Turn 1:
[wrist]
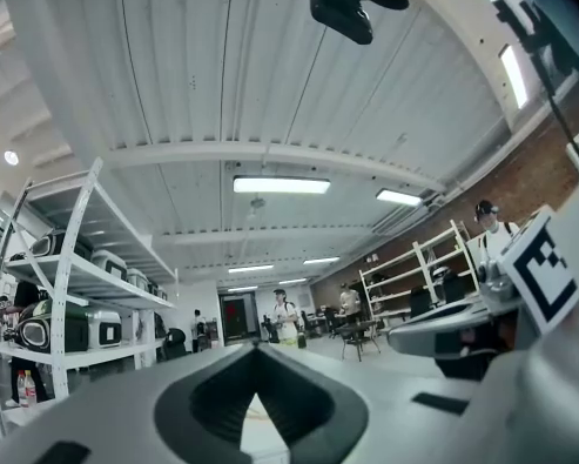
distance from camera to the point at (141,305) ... 1.44 m
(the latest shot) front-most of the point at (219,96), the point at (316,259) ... the point at (219,96)
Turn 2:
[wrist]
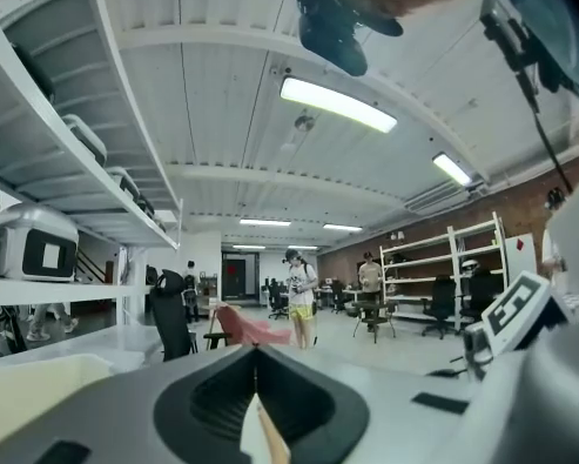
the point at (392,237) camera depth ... 4.55 m
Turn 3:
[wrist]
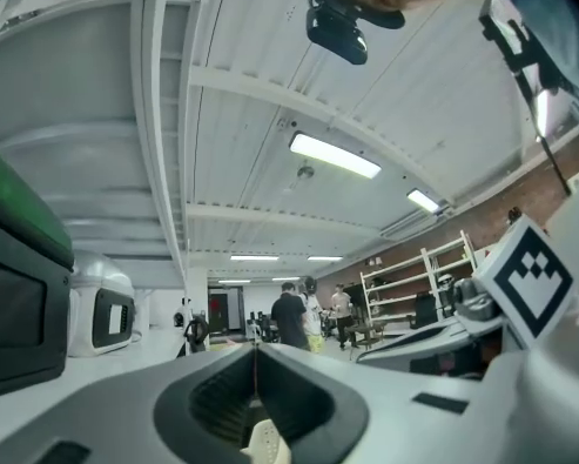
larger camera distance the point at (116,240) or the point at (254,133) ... the point at (254,133)
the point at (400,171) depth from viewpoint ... 2.65 m
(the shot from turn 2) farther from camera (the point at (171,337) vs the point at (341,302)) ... the point at (341,302)
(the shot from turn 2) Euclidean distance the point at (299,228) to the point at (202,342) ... 3.63 m
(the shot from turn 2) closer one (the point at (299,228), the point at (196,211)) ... the point at (196,211)
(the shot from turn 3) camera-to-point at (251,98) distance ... 1.43 m
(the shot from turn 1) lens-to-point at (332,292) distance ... 5.68 m
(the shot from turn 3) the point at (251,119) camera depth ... 1.61 m
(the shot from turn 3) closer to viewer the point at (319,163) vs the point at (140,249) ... the point at (140,249)
